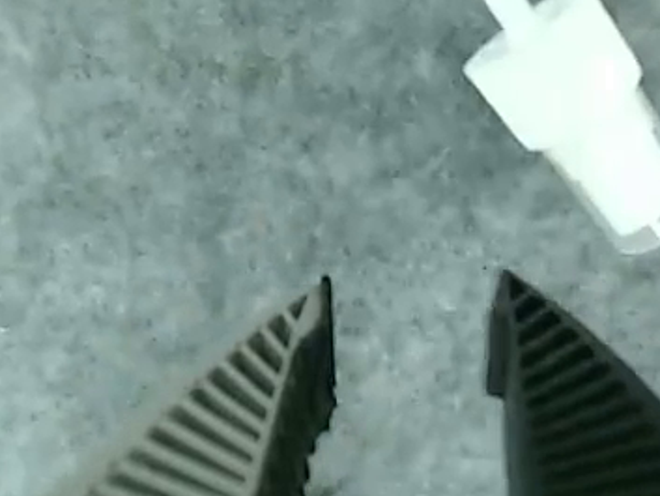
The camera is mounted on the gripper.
Q: Note to self: check how much farther pixel [361, 60] is from the camera than pixel [240, 493]. Answer in inches. Answer in a sentence.
A: The difference in camera distance, pixel [361, 60] minus pixel [240, 493], is 2.0 inches.
Q: Guess how far pixel [350, 34] is from the lens. Answer in inches. Tell me briefly.
A: The picture puts pixel [350, 34] at a depth of 5.6 inches.
Q: Work out how far pixel [371, 257] is from the camera's viewpoint. Answer in inches. Tell me briefly.
A: Along the camera's viewing axis, pixel [371, 257] is 6.0 inches out.
Q: How far does pixel [462, 407] sit from pixel [137, 309]? Answer in inches. Answer in a sentence.
A: A string stretched from pixel [137, 309] to pixel [462, 407] would measure 2.4 inches.
Q: Tell me the distance from the camera to pixel [457, 43]. Answer in inches. Answer in a sentence.
A: As far as I can tell, pixel [457, 43] is 5.5 inches from the camera.
Q: What's the spatial distance between pixel [361, 60] and pixel [457, 43]? Answer in inches. Tell me briefly.
A: The distance of pixel [361, 60] from pixel [457, 43] is about 0.6 inches.
